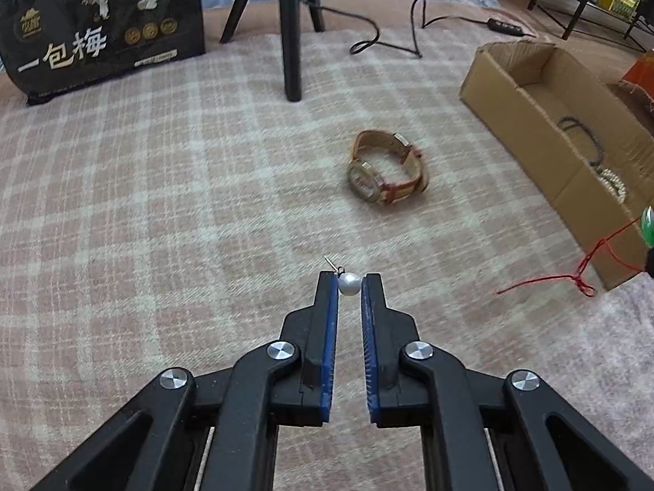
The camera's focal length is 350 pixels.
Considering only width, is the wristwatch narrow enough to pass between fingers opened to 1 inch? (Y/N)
N
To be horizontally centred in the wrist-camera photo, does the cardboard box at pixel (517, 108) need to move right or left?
left
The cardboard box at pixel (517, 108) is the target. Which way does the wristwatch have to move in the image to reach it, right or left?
right
